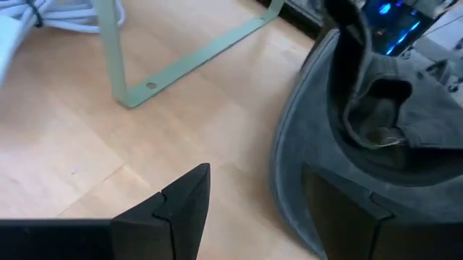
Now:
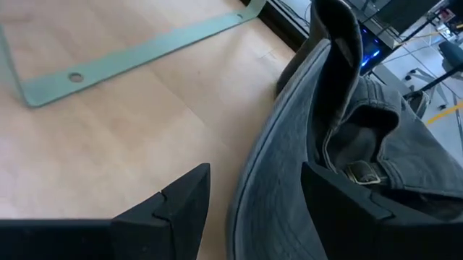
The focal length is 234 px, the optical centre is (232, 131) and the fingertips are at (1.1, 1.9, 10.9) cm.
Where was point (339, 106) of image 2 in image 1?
[354, 82]
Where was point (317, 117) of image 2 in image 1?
[336, 93]
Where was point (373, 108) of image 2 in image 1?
[388, 80]
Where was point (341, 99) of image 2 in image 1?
[355, 76]
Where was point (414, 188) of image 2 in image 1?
[434, 145]
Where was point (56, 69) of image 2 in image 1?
[138, 81]
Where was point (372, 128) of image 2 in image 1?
[390, 98]
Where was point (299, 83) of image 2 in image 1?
[311, 68]
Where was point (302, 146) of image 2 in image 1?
[323, 117]
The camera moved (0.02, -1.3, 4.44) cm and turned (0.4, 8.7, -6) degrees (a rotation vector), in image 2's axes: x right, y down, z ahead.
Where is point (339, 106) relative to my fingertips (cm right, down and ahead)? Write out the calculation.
Same point in image 1: (354, 82)
Lens distortion: small
Corrected for the turn = (354, 82) rotated by (-0.4, -8.7, 6) degrees = (316, 97)
Shift in x = 316 − 339 = -23 px
Pixels from centre = 316 − 232 = 84 px
Depth = (focal length × move right − pixels from centre × move ahead) ÷ shift = (234 × 0.02 − 84 × 4.44) ÷ (-23) = (4.68 − 372.96) ÷ (-23) = -368.28 ÷ (-23) = 16.0 cm
Right of the camera = (x − centre x) × depth ÷ focal length = (339 − 232) × 16.0 ÷ 234 = 7.3 cm
Down from the camera = (y − centre y) × depth ÷ focal length = (106 − 131) × 16.0 ÷ 234 = -1.7 cm
From the fingertips = (right, down, depth) − fingertips = (7.3, -1.7, 16.0) − (1.1, 1.9, 10.9) = (6.2, -3.6, 5.1) cm
If I closed now, would that point be between the fingertips? no
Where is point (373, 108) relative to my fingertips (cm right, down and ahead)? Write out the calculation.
Same point in image 1: (388, 80)
Lens distortion: small
Corrected for the turn = (388, 80) rotated by (-0.4, -8.7, 6) degrees = (345, 99)
Shift in x = 345 − 373 = -28 px
Pixels from centre = 345 − 232 = 113 px
Depth = (focal length × move right − pixels from centre × move ahead) ÷ shift = (234 × 0.02 − 113 × 4.44) ÷ (-28) = (4.68 − 501.72) ÷ (-28) = -497.04 ÷ (-28) = 17.8 cm
Right of the camera ≈ 10.9 cm
Down from the camera ≈ -1.8 cm
From the fingertips = (right, down, depth) − fingertips = (10.9, -1.8, 17.8) − (1.1, 1.9, 10.9) = (9.8, -3.7, 6.9) cm
If I closed now, would that point be between the fingertips? no
